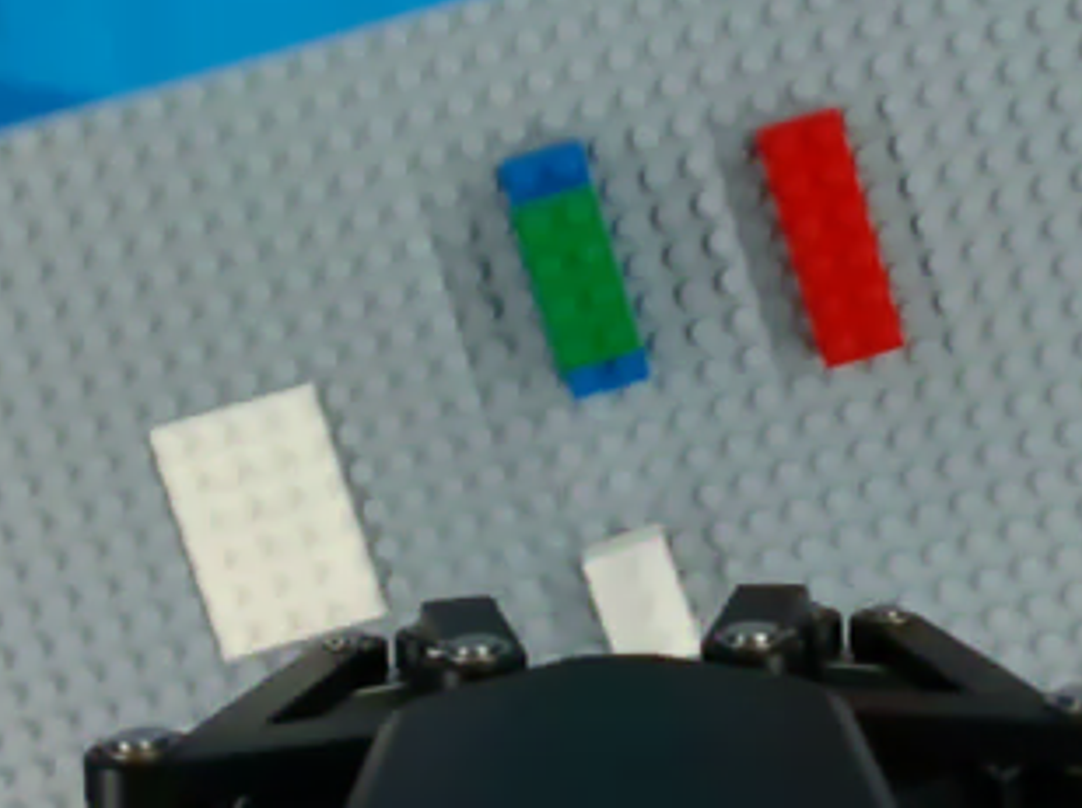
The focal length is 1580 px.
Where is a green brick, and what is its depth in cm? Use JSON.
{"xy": [572, 267], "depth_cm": 29.2}
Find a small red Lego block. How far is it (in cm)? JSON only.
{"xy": [807, 155], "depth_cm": 29.9}
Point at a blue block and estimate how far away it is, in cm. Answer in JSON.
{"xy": [541, 173], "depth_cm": 29.8}
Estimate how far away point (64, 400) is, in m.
0.309
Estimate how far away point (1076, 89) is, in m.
0.305
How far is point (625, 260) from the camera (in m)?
0.309
